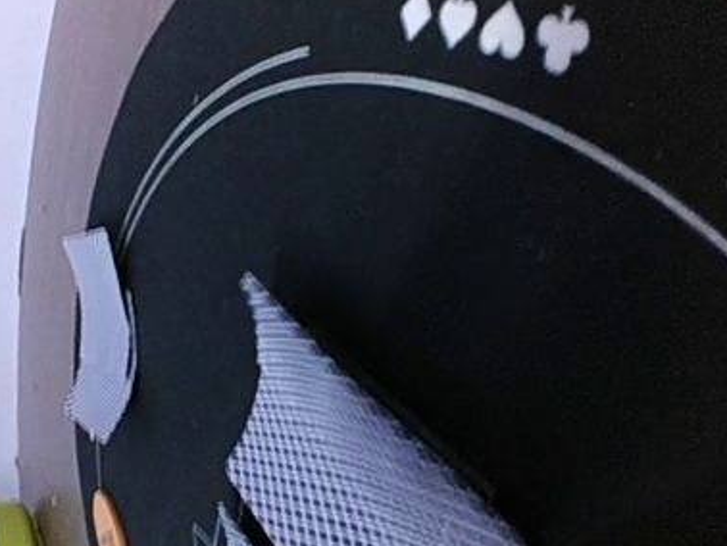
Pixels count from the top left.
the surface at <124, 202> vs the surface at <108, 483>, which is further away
the surface at <108, 483>
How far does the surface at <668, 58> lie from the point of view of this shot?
~2.9 inches
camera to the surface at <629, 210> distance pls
~3.1 inches
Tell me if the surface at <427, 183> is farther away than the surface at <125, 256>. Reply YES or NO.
NO
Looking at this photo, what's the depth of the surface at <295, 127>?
~5.6 inches
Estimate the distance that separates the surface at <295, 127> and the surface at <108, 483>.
~9.2 inches
